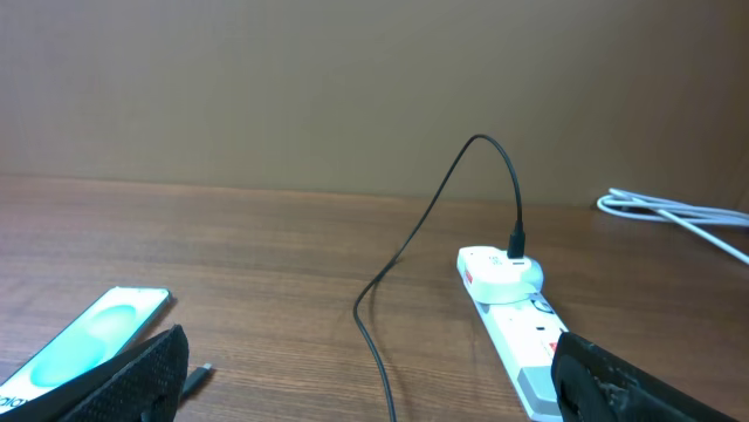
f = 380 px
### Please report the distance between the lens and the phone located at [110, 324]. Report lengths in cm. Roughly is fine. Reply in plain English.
I'd estimate 35 centimetres.

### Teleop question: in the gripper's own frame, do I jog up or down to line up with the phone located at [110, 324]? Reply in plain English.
The gripper should go down.

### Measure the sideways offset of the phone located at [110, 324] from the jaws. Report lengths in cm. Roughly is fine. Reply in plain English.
That's 24 centimetres left.

